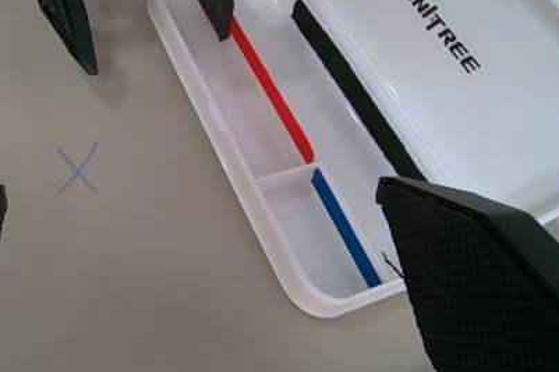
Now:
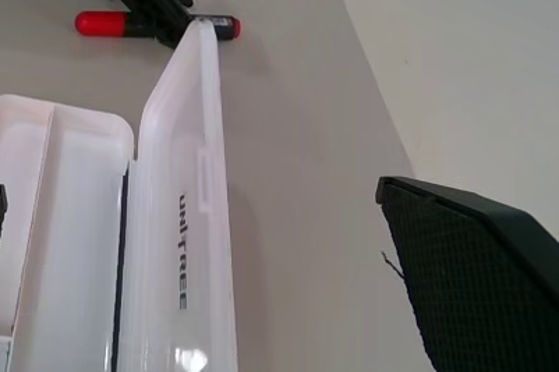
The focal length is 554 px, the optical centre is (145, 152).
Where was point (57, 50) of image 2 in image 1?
out of view
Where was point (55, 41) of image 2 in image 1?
out of view
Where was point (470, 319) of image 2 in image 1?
on the gripper
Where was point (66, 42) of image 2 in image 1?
out of view
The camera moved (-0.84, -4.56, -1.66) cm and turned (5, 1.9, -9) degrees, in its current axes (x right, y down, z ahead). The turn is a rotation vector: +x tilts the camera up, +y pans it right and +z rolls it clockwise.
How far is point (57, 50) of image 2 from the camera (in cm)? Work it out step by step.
Same point in image 1: out of view, so can't triangulate
Depth ≈ 36.1 cm
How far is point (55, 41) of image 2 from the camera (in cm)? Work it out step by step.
Same point in image 1: out of view, so can't triangulate
Depth ≈ 36.6 cm
